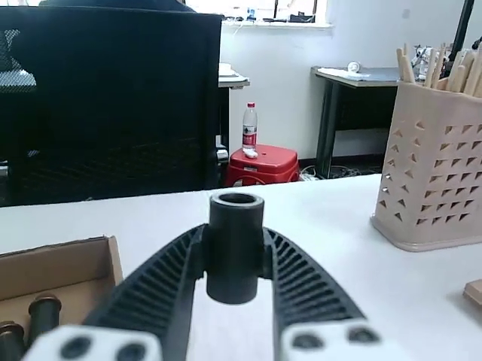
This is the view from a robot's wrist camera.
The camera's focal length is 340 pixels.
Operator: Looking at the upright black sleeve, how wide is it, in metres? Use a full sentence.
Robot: A gripper closing on the upright black sleeve needs an opening of about 0.020 m.
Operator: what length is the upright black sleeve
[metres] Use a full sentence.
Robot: The estimated length of the upright black sleeve is 0.040 m.
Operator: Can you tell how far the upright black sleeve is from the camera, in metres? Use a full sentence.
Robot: The upright black sleeve sits 0.120 m from the camera.
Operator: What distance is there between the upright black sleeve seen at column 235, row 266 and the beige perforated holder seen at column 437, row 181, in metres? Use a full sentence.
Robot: In the real scene, the upright black sleeve and the beige perforated holder are separated by 0.250 m, point to point.
